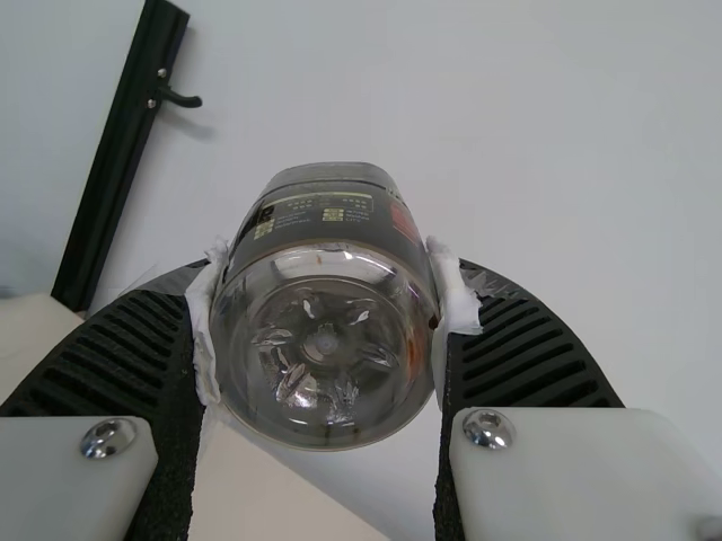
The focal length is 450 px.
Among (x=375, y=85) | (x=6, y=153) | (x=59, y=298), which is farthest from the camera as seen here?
(x=6, y=153)

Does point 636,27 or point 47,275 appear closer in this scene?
point 636,27

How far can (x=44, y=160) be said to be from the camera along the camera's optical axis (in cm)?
70.5

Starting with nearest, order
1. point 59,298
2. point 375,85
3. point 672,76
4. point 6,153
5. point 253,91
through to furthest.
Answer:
point 672,76 < point 375,85 < point 253,91 < point 59,298 < point 6,153

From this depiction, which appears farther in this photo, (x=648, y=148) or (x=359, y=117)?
(x=359, y=117)

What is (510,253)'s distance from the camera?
511 mm

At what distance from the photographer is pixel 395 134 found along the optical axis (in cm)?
53.7

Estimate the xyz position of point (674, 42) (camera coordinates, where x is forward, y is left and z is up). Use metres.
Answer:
(0.439, -0.313, 0.228)

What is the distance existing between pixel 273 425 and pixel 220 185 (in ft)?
1.829

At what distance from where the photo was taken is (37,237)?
723mm

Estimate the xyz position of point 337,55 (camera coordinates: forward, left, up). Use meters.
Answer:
(0.548, 0.030, 0.266)

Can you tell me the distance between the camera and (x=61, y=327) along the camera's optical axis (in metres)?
0.613

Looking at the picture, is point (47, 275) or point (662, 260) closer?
point (662, 260)

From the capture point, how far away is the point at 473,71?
0.501 meters

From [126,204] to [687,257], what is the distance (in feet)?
2.391

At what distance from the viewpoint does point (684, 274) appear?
459 millimetres

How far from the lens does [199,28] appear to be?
0.598 m

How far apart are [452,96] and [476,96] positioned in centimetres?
2.7

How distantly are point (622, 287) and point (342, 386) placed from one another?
0.470 metres

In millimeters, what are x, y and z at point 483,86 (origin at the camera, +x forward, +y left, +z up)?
(499, -138, 208)

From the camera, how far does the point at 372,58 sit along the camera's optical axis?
534 mm

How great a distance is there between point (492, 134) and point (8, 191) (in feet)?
2.546

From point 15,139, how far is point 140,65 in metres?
0.313
